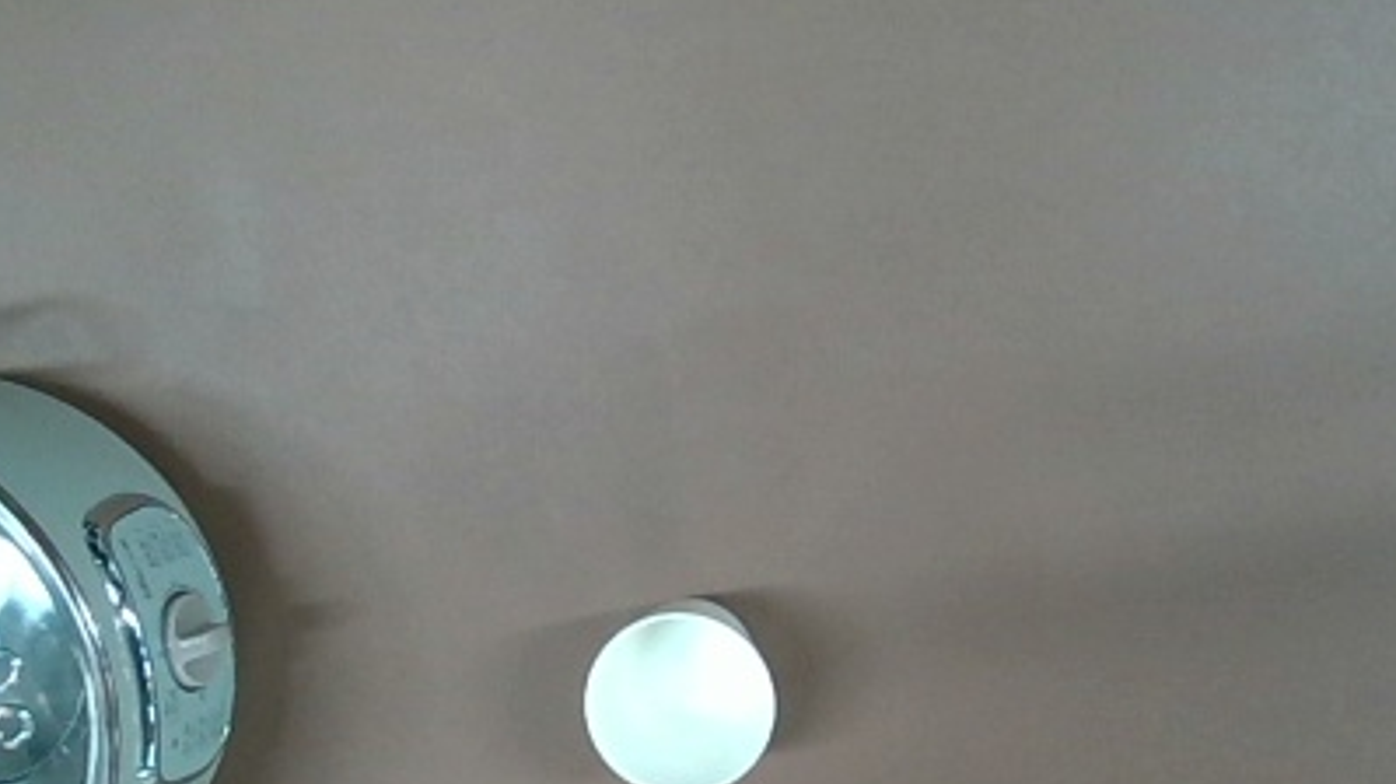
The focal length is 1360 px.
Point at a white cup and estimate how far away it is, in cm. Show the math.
Pixel: (680, 701)
Edges: (594, 747), (763, 662)
Apparent size = √((763 - 594)² + (747 - 662)²) = 189 px
Physical size ≈ 7.7 cm
Distance = focal length · physical size / apparent size = 1360 · 7.7 / 189 = 55.4 cm
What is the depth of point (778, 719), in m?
0.63
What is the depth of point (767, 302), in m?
0.60
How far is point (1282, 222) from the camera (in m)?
0.58
